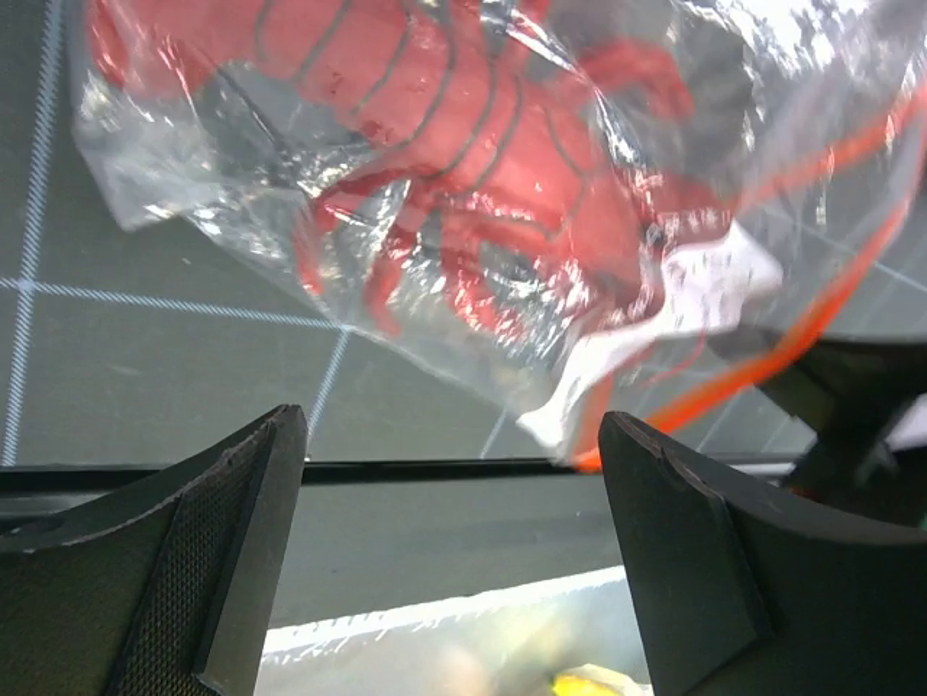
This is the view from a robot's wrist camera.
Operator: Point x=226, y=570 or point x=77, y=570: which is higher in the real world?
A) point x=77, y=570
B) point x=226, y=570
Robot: A
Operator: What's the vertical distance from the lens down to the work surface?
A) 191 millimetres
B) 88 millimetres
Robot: A
